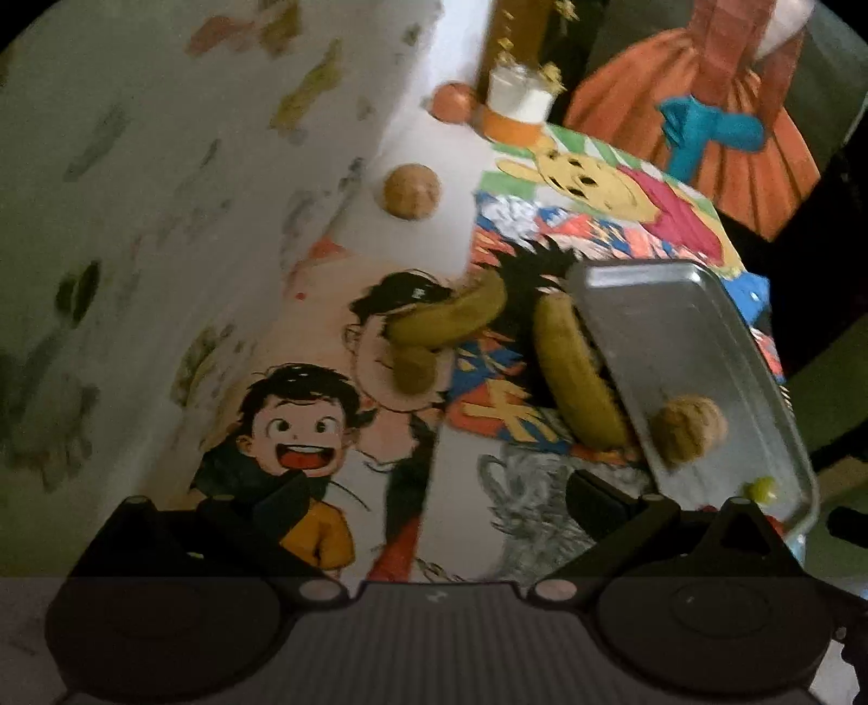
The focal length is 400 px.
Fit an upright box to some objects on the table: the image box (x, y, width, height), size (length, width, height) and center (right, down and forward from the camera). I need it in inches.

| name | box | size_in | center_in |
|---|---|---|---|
| small brown fruit | [650, 395, 77, 70] | [2.0, 1.5, 1.8] | [6.9, 2.2, 9.4] |
| yellow banana | [533, 292, 96, 158] | [4.6, 1.4, 1.2] | [3.6, 0.5, 10.4] |
| small brown fruit | [391, 345, 46, 50] | [1.1, 1.0, 0.9] | [-0.5, 0.4, 10.0] |
| yellow banana | [386, 268, 121, 81] | [3.8, 1.4, 1.1] | [0.6, -0.9, 10.9] |

